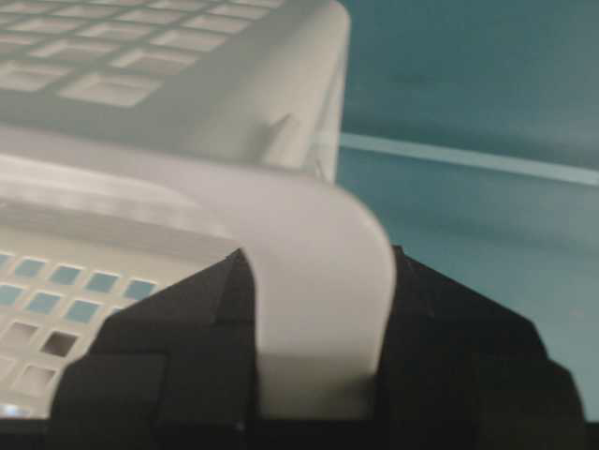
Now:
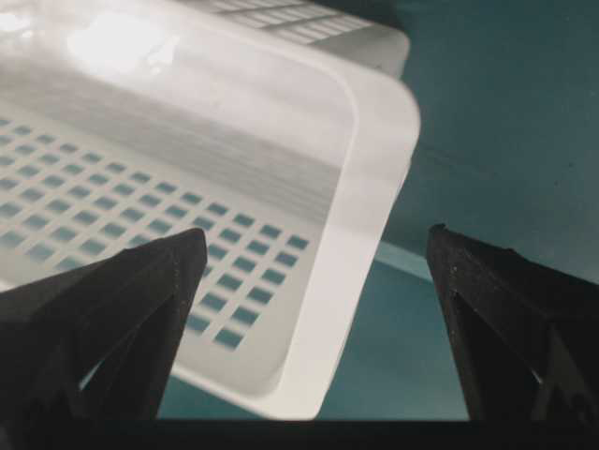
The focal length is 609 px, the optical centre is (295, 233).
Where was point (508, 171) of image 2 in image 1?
[471, 75]
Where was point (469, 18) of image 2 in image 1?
out of view
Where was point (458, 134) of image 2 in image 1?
[439, 59]
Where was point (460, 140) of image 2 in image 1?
[441, 62]
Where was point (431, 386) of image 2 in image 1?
[447, 227]
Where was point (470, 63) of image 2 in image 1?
[440, 17]
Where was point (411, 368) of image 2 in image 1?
[432, 218]
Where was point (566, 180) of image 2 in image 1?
[503, 74]
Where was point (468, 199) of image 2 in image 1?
[451, 97]
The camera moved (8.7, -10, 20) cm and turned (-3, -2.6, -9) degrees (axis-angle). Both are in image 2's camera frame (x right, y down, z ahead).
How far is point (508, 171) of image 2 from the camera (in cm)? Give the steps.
Match in image 1: (471, 75)
Lens distortion: small
Without the rotation = (471, 75) rotated by (3, 2.6, 9) degrees = (530, 71)
Disparity in y = 71 - 171 = -100 px
Pixels from centre = 71 - 233 = -162 px
Depth = (focal length * move down - pixels from centre * move ahead) / disparity = (609 * (-10) - (-162) * 20) / (-100) = (-6090 - (-3240)) / (-100) = -2850 / (-100) = 28.5 cm
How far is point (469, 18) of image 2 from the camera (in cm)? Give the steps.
Match in image 1: out of view, so can't triangulate
Estimated depth: about 25.9 cm
